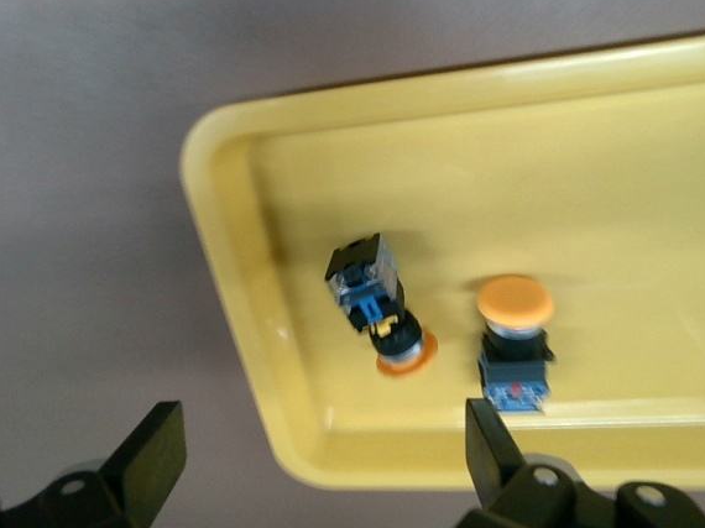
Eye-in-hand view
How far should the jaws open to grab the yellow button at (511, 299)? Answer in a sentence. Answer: My estimate is 1.5 inches.
